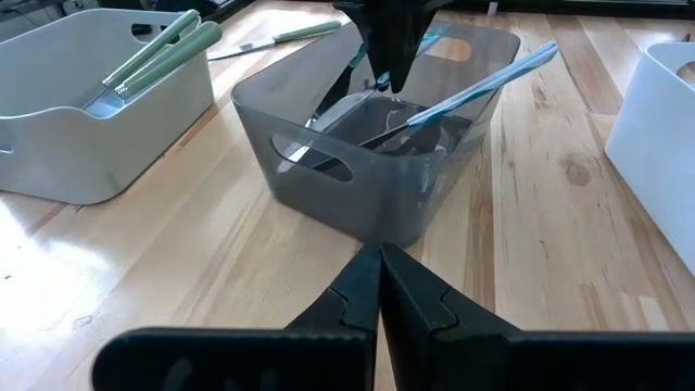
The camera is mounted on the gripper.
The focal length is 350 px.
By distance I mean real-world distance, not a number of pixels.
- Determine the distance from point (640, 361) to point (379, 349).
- ~16.0 cm
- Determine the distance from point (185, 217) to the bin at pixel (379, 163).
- ~16.1 cm
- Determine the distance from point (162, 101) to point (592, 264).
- ~34.1 cm
